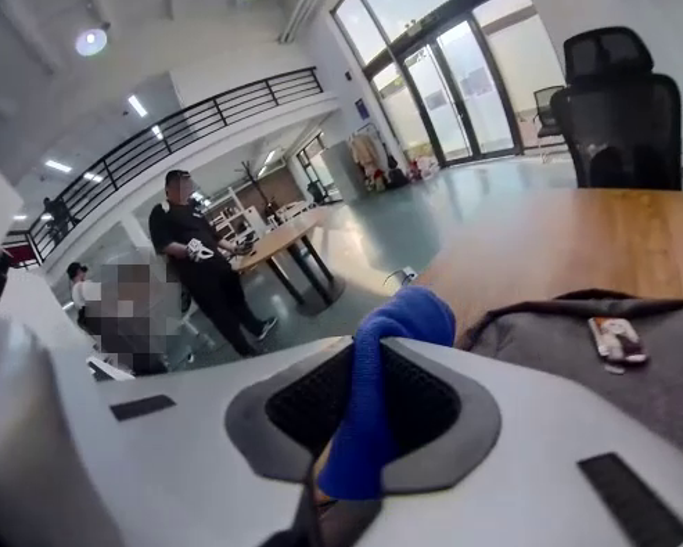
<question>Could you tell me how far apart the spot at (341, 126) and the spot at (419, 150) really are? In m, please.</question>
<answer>2.33 metres</answer>
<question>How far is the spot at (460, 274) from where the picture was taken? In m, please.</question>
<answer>0.38 metres</answer>
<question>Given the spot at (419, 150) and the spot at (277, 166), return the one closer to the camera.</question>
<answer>The spot at (419, 150)</answer>
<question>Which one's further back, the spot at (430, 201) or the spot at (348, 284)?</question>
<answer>The spot at (430, 201)</answer>
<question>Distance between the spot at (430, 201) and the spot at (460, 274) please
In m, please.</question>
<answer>2.86 metres</answer>
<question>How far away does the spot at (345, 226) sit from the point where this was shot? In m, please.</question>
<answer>3.73 metres</answer>
